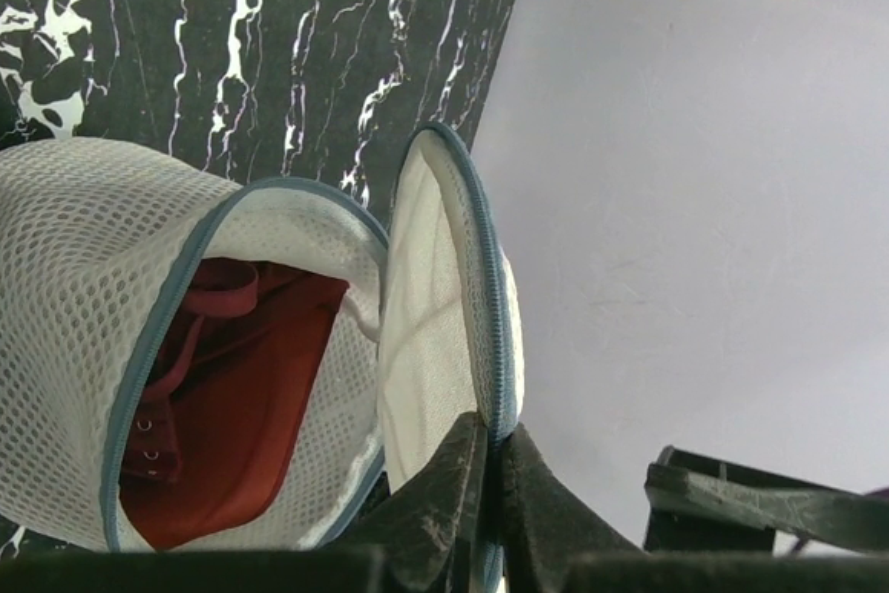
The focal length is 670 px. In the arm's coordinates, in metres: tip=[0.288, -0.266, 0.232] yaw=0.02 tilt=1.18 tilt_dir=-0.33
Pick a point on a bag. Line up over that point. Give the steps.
Bag: at (32, 284)
Spot straight below the gripper: (442, 397)
Offset right in the image ≈ -0.013 m
Offset up in the image ≈ -0.026 m, ignoring height (the point only appears above the landing spot because of the viewpoint)
Image right, in the arm's axes = (cos(yaw), sin(yaw)) = (cos(0.02), sin(0.02)) = (1.000, 0.020)
Image up, in the arm's axes = (-sin(yaw), cos(yaw)) = (-0.020, 1.000)
Move = offset right × image right + offset up × image up = -0.013 × (1.000, 0.020) + (-0.026) × (-0.020, 1.000) = (-0.012, -0.026) m
New position = tip + move = (0.288, -0.266) + (-0.012, -0.026) = (0.276, -0.292) m
Distance to move = √((-0.012)² + (-0.026)²) = 0.029 m
Lined up before moving (within 0.02 m)? 0.029 ≥ 0.02, so no
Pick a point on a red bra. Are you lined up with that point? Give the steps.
Red bra: at (230, 379)
Spot straight below the gripper: (442, 397)
Offset right in the image ≈ -0.003 m
Offset up in the image ≈ -0.115 m, ignoring height (the point only appears above the landing spot because of the viewpoint)
Image right, in the arm's axes = (cos(yaw), sin(yaw)) = (cos(0.02), sin(0.02)) = (1.000, 0.020)
Image up, in the arm's axes = (-sin(yaw), cos(yaw)) = (-0.020, 1.000)
Move = offset right × image right + offset up × image up = -0.003 × (1.000, 0.020) + (-0.115) × (-0.020, 1.000) = (-0.001, -0.115) m
New position = tip + move = (0.288, -0.266) + (-0.001, -0.115) = (0.287, -0.381) m
Distance to move = √((-0.001)² + (-0.115)²) = 0.115 m
Lined up (within 0.02 m)? 0.115 ≥ 0.02, so no
